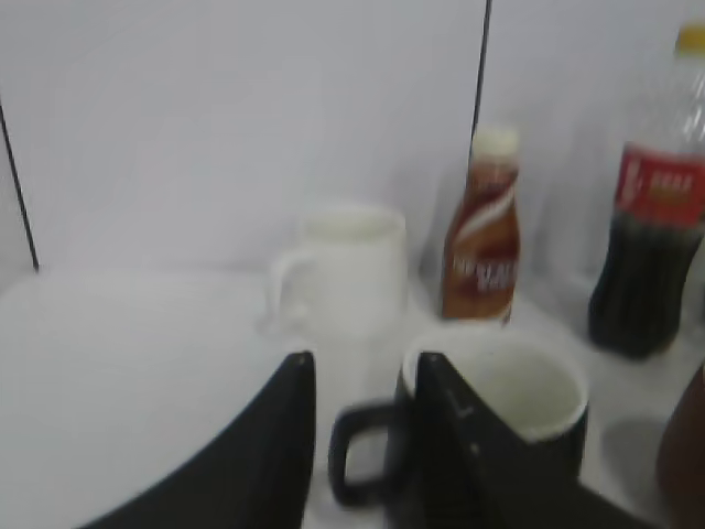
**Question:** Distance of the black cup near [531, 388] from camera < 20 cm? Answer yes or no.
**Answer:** No.

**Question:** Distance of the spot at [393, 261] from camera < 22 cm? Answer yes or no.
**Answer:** No.

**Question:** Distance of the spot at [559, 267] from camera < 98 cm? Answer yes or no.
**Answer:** Yes.

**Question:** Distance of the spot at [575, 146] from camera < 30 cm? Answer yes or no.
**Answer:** No.

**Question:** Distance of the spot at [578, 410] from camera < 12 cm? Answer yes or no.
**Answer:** No.

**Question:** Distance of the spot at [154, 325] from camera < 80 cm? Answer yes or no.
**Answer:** Yes.

